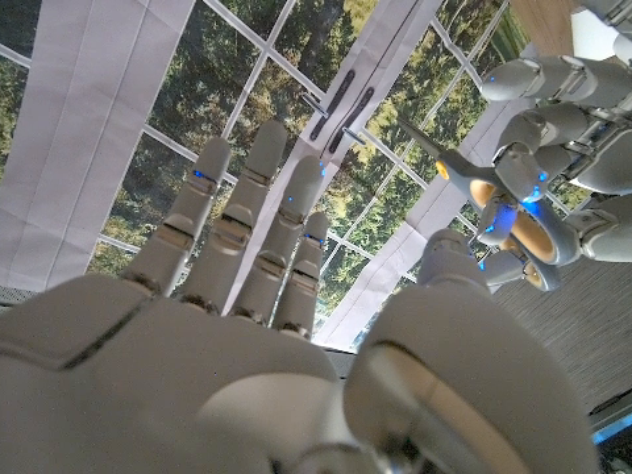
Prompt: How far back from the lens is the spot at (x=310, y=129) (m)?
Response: 0.543 metres.

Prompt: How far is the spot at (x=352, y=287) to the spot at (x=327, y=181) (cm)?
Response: 29.7 centimetres.

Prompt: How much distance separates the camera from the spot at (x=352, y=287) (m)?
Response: 0.775 metres.

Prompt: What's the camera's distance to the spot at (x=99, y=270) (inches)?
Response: 19.9 inches.

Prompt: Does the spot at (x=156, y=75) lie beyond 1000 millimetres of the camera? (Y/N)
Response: N.

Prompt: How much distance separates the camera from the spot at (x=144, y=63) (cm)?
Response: 42.0 centimetres.

